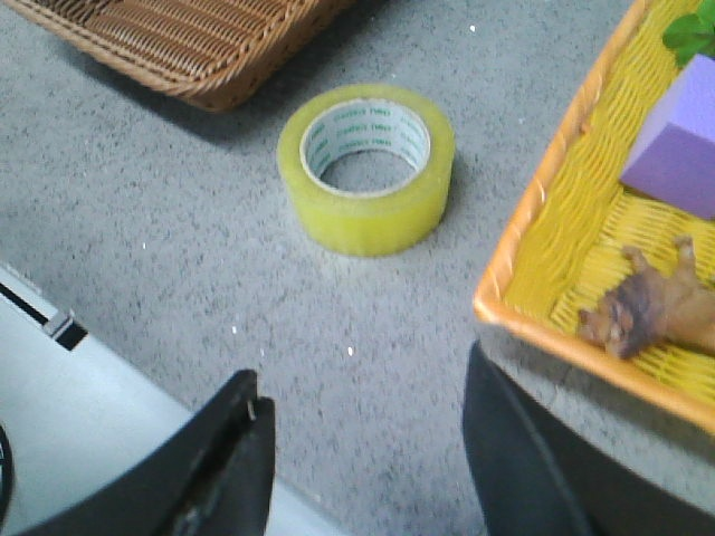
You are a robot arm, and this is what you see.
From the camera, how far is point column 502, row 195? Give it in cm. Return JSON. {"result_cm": 37.4}
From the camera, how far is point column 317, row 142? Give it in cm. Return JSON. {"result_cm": 37.0}
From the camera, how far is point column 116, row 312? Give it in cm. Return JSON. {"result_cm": 35.0}
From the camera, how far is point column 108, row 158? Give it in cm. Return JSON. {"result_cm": 41.8}
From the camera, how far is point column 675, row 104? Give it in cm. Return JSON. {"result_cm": 30.6}
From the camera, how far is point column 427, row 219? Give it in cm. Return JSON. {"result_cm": 34.5}
